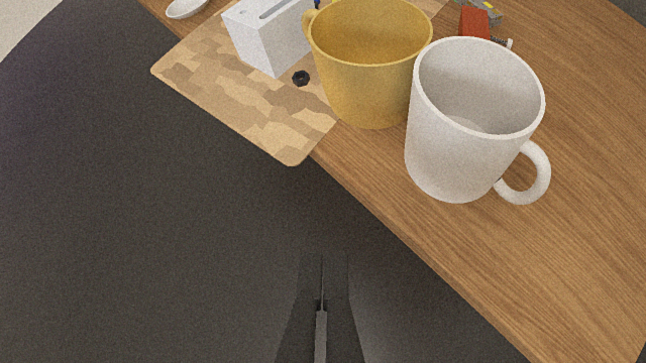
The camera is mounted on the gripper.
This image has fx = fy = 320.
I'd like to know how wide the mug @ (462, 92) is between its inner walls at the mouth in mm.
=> 84 millimeters
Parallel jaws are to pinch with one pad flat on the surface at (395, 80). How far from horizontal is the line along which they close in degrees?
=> 1 degree
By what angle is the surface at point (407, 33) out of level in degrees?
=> 87 degrees
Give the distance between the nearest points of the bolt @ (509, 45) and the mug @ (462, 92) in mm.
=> 131 millimeters
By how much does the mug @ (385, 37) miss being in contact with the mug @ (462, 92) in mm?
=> 6 millimeters
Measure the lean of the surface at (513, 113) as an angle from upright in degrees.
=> 0 degrees
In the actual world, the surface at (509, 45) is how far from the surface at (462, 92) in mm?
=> 143 millimeters
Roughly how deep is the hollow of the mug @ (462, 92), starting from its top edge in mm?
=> 90 millimeters
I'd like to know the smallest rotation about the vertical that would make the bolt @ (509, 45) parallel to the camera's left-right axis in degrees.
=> 28 degrees
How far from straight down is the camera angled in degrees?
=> 27 degrees
